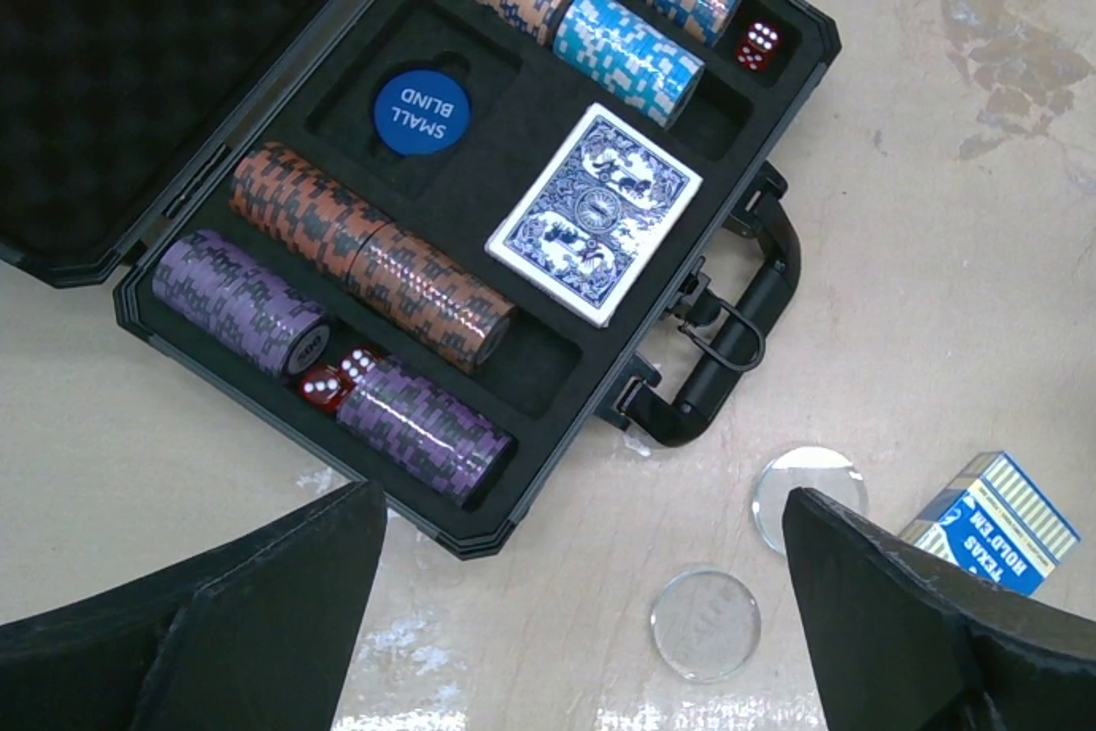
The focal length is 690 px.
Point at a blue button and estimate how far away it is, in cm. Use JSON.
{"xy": [423, 112], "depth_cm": 34.9}
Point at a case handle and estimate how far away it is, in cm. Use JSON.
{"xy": [675, 421], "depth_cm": 35.2}
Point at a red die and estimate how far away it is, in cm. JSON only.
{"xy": [760, 40], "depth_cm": 36.3}
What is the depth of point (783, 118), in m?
0.354
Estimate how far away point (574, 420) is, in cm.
32.1
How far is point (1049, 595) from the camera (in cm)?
39.1
